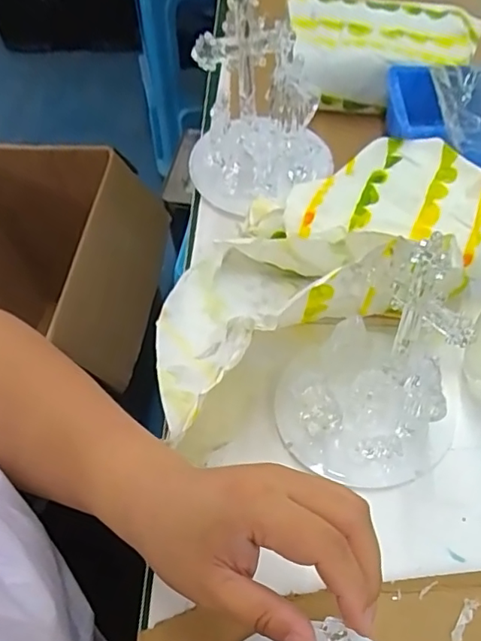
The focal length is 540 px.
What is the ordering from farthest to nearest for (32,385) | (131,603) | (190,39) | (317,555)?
(190,39)
(131,603)
(32,385)
(317,555)

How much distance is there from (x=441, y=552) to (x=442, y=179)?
0.983 ft

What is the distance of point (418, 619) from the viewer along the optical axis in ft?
0.916

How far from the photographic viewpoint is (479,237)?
0.431m

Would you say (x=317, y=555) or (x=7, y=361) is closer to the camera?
(x=317, y=555)

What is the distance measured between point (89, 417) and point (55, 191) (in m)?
1.050

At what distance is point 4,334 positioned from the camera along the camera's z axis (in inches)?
14.12

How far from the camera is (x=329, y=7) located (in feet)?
2.109

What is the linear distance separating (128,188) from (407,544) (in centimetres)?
105.3

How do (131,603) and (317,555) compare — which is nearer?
(317,555)

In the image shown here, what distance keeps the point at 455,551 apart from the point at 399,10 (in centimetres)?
53.4

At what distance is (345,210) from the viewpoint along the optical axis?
1.517ft

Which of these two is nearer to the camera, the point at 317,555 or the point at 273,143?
the point at 317,555

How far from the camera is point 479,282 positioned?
443 mm

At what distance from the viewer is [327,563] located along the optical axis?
0.196 m

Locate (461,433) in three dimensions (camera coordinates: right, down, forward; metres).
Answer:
(0.161, 0.083, 0.368)

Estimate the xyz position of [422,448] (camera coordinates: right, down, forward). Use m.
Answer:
(0.128, 0.091, 0.356)

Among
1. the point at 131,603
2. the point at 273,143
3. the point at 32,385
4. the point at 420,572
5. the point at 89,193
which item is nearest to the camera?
the point at 420,572

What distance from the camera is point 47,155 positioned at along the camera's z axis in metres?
1.275

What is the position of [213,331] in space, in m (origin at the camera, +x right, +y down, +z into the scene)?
(-0.018, 0.017, 0.435)

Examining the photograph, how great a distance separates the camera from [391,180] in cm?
48.2

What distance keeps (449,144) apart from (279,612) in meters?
0.422

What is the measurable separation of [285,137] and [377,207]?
14.9 cm
